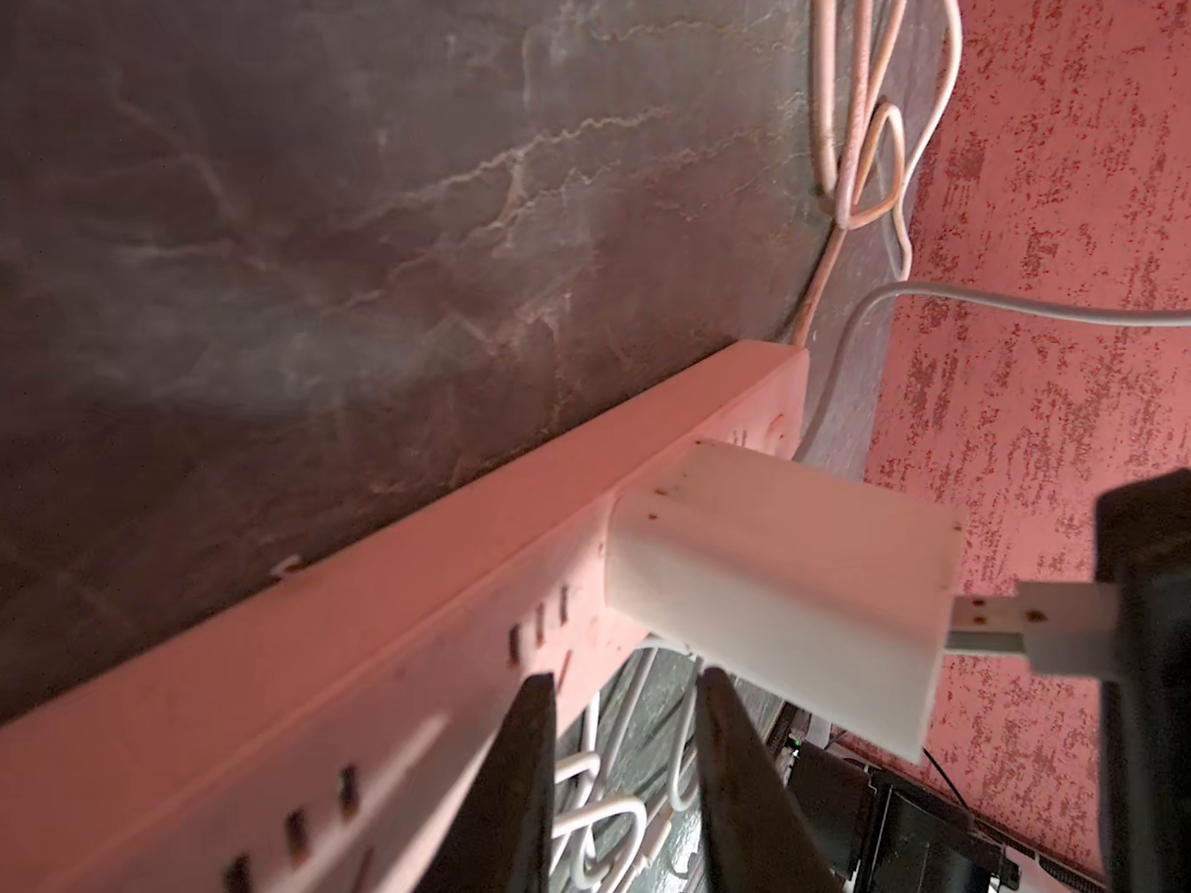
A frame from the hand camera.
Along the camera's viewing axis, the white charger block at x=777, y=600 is 97 millimetres out.
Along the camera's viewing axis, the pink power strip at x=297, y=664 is 73 millimetres out.
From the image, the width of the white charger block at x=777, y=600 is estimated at 57 millimetres.
